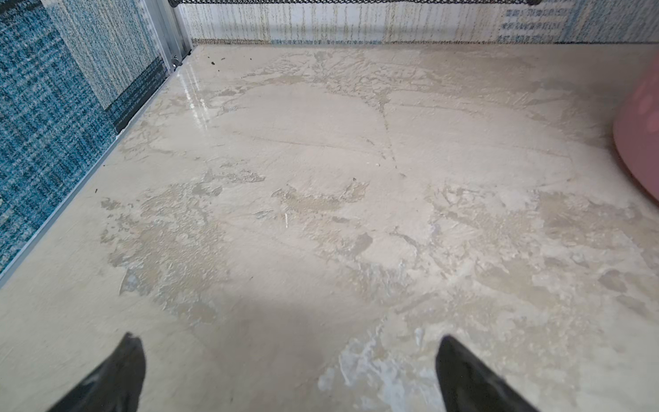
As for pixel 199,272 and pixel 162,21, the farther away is pixel 162,21.
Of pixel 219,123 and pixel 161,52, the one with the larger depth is pixel 161,52.
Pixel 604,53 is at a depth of 0.346 meters.
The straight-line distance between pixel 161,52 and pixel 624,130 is 0.512 meters.
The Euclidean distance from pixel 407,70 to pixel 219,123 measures 0.215 meters.
